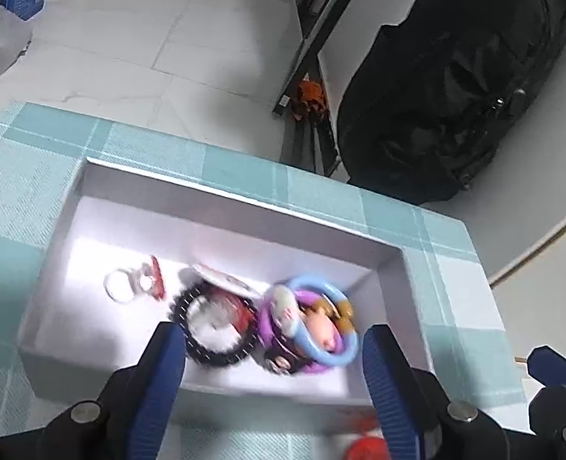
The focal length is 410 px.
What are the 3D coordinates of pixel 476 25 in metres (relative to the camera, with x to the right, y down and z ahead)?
(0.237, -0.249, 0.408)

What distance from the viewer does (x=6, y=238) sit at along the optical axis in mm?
184

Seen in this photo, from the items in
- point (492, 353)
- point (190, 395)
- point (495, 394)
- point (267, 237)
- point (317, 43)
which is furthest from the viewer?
point (317, 43)

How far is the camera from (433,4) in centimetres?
48.3

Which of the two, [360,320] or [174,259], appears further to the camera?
[360,320]

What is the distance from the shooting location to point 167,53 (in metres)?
1.142

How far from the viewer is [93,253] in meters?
0.205

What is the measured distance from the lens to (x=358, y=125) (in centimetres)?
59.5

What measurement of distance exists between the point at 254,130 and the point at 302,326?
3.064 ft

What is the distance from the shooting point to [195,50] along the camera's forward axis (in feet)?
3.998

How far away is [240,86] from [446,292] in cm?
103.4

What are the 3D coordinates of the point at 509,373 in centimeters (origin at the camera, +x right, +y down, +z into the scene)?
(19.4, 12.1, 29.2)

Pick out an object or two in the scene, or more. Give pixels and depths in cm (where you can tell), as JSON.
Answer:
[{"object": "red charm", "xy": [125, 287], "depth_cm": 20.3}, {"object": "black bead bracelet", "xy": [215, 357]}, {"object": "white open box", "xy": [115, 208], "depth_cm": 19.1}, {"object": "black bag", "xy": [463, 64], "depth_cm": 42.3}]

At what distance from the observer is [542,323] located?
2.103 ft

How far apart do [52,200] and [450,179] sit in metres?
0.467

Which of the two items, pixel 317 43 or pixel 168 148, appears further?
pixel 317 43

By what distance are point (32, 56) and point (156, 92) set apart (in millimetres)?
381

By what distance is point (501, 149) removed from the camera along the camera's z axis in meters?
0.520
